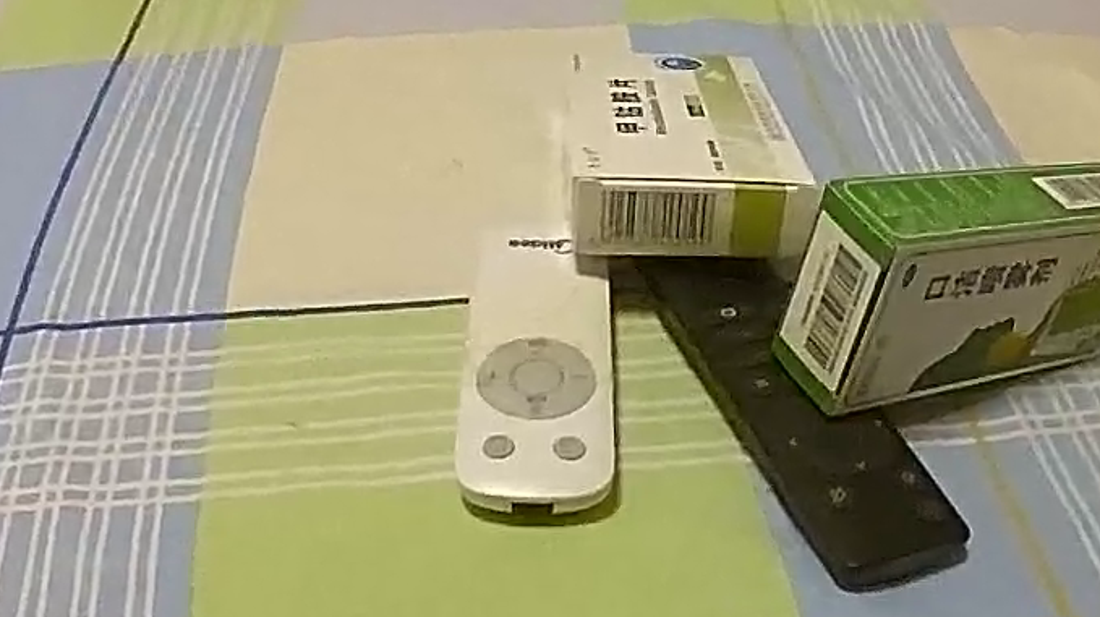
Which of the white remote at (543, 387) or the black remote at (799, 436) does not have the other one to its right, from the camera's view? the black remote
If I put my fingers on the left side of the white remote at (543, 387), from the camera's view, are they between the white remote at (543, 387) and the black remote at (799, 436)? no
